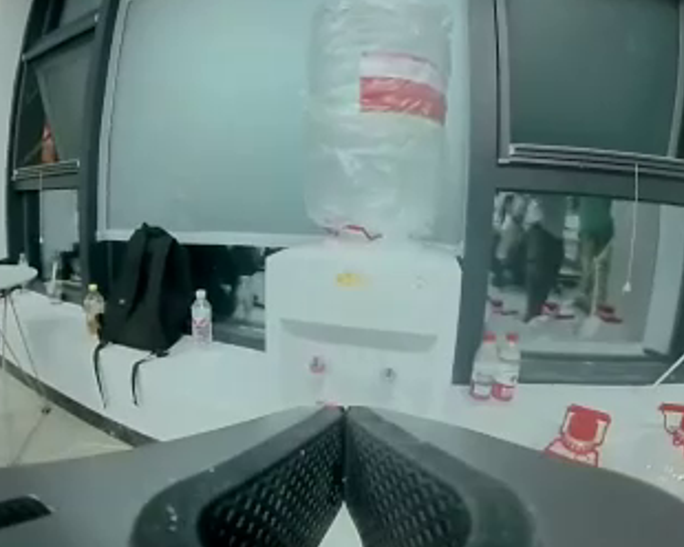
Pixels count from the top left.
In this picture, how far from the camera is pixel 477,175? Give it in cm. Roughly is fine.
92 cm
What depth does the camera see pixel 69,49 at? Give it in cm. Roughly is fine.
136 cm
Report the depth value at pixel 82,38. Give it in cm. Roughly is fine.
129 cm
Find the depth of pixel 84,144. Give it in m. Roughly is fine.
1.30 m
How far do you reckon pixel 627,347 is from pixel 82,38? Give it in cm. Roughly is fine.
295 cm
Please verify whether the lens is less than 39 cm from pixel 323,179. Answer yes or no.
No
